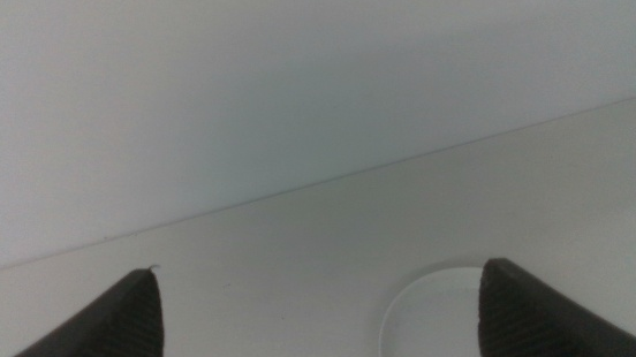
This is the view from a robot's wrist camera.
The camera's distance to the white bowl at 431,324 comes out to 20 inches.
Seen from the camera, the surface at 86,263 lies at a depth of 23 inches.
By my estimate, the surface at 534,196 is 25 inches from the camera.
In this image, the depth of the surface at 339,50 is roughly 22 inches.
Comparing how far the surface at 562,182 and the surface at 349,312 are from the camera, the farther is the surface at 562,182.
